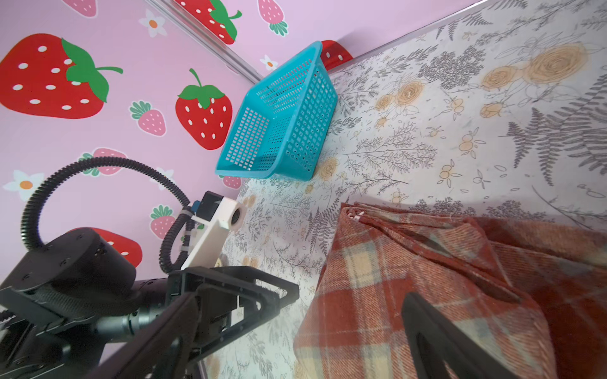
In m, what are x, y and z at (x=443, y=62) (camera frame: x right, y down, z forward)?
(0.204, -0.163, 0.302)

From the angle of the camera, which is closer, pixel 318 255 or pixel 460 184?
pixel 460 184

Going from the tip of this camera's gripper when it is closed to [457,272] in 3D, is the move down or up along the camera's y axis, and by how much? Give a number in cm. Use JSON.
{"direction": "down", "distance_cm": 2.1}

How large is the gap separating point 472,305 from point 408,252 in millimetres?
59

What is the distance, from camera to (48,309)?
0.581 feet

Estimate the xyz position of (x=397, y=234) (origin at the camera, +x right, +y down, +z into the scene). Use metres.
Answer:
(0.107, 0.051, 0.232)

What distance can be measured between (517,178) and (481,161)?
0.110 feet

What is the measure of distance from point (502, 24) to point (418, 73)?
3.83 inches

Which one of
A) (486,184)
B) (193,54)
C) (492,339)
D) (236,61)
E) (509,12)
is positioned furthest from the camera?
(236,61)

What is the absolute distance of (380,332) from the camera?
8.26 inches

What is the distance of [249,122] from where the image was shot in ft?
2.14

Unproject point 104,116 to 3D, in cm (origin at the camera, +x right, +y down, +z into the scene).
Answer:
(-49.3, -16.2, 53.6)

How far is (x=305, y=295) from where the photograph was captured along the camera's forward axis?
0.34m

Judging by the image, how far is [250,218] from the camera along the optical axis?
0.57 m

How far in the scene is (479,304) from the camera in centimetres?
16.4

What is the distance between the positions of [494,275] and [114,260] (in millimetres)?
327

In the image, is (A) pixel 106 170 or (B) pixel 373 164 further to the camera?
(A) pixel 106 170

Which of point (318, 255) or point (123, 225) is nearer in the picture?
point (318, 255)

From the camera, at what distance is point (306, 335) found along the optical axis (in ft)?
0.85

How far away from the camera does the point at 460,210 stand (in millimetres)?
225

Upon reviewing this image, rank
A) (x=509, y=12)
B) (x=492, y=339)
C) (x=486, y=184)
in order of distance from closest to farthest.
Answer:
(x=492, y=339) < (x=486, y=184) < (x=509, y=12)

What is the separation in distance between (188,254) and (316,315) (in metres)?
0.17

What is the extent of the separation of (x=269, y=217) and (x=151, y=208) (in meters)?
0.37

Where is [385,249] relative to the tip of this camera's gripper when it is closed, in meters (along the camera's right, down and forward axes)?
(0.094, 0.016, 0.137)

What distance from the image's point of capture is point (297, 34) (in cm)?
51.5

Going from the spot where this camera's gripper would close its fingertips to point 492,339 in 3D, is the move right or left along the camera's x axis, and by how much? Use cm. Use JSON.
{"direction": "right", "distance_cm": 13.9}

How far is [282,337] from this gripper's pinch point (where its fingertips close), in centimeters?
30.4
